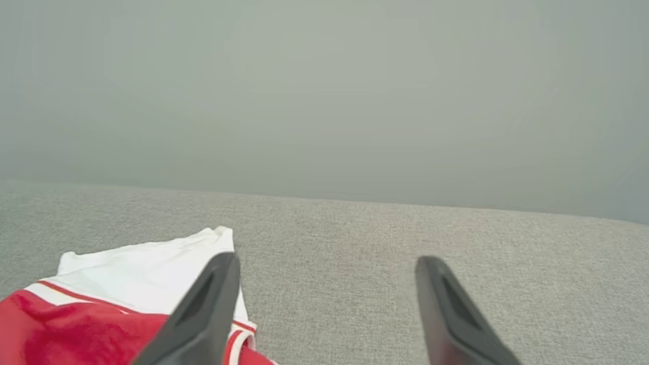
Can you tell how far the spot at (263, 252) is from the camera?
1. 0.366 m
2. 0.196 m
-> 1.
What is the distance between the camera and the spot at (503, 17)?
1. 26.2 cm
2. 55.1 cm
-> 2.
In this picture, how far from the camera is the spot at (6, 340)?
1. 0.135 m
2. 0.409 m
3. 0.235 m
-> 3.
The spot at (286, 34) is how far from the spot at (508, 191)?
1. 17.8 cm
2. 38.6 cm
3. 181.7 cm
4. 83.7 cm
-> 2.
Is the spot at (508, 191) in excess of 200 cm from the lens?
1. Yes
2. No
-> 2.
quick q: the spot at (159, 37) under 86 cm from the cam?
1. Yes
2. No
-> 1.
